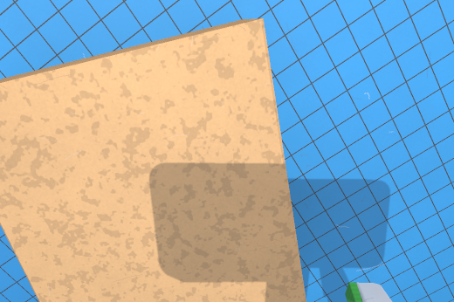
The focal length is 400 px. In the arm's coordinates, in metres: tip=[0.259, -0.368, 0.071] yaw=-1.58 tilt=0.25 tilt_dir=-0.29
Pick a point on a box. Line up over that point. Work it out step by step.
Box: at (144, 195)
Spot straight below the gripper: (153, 234)
Error right in the picture ≈ -0.002 m
Error up in the picture ≈ 0.013 m
Picture right, in the arm's axes = (cos(yaw), sin(yaw)) = (cos(-1.58), sin(-1.58)) = (-0.009, -1.000)
Picture up, in the arm's axes = (-sin(yaw), cos(yaw)) = (1.000, -0.009)
Move = error right × picture right + error up × picture up = -0.002 × (-0.009, -1.000) + 0.013 × (1.000, -0.009) = (0.013, 0.002) m
Goal = tip + move = (0.259, -0.368) + (0.013, 0.002) = (0.272, -0.366) m
Length of the move = √(0.013² + 0.002²) = 0.013 m
Lined up before moving (within 0.02 m)? 0.013 < 0.02, so yes
